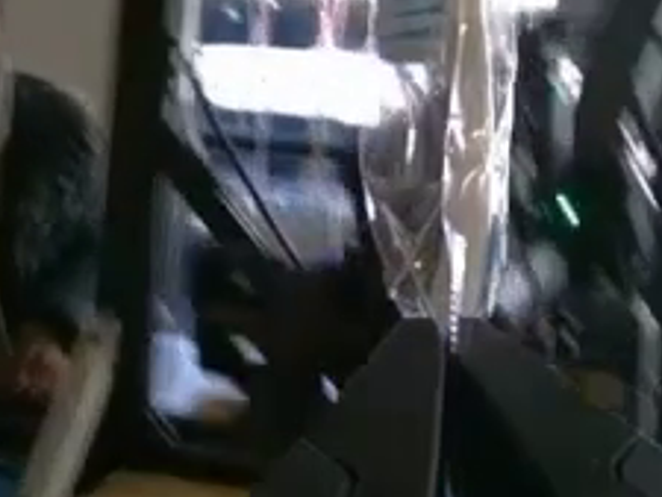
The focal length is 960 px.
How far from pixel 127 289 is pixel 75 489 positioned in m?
0.13

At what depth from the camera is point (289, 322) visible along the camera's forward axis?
367mm

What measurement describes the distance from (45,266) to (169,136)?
2.604 ft

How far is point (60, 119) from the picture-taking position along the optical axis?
4.379 ft

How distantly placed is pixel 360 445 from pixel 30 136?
52.01 inches

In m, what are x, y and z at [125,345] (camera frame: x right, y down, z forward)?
(-0.137, 0.064, 0.647)

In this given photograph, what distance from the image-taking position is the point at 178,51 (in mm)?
620

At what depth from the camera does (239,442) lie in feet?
2.23

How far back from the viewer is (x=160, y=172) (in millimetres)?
627

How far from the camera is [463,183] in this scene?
0.382 feet

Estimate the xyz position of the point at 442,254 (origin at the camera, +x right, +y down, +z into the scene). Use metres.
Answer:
(0.014, 0.001, 0.116)

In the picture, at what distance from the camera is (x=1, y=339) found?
4.382 ft

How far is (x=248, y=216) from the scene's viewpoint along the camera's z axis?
2.182 ft

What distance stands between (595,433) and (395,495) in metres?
0.02

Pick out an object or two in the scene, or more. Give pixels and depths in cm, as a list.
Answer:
- wrapped toothbrush (422, 10): 11.7 cm
